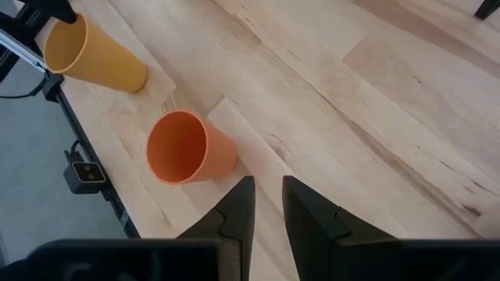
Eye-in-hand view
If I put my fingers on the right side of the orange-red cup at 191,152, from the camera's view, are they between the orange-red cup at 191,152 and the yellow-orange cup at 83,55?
no
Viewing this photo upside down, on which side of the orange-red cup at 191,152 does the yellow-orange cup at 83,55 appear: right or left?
right
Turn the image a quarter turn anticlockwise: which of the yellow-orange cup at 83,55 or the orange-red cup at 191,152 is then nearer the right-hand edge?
the orange-red cup
